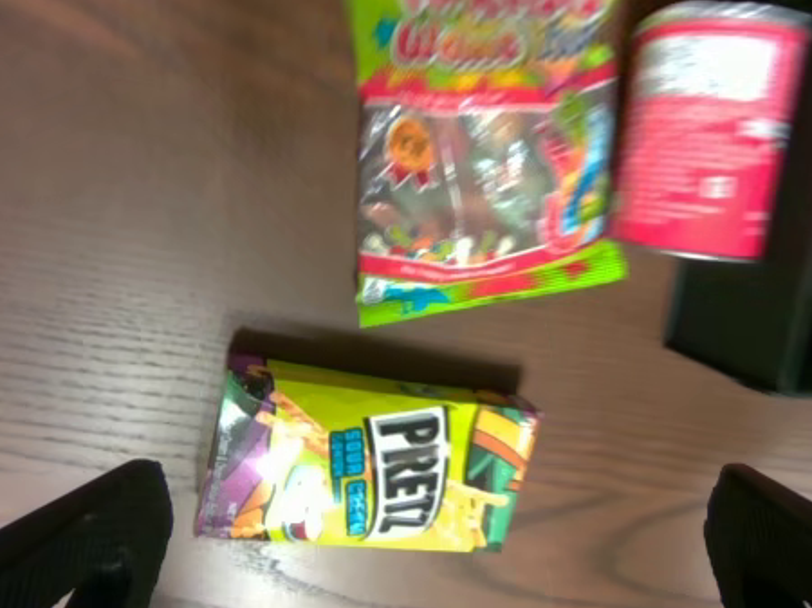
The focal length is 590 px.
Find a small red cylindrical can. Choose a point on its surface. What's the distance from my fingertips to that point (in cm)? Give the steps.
Where the fingertips would meet: pixel (427, 493), depth ≈ 9.5 cm
Small red cylindrical can: pixel (720, 49), depth ≈ 23.3 cm
Ahead = object depth - fingertip depth = 23.3 - 9.5 = 13.8 cm
Right of the fingertips ≈ 11.6 cm
Down from the fingertips ≈ -12.9 cm
Distance = √(ahead² + right² + down²) = √(13.8² + 11.6² + (-12.9)²) = 22.2 cm
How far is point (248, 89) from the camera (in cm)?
23.7
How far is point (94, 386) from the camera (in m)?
0.245
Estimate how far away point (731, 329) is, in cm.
28.6
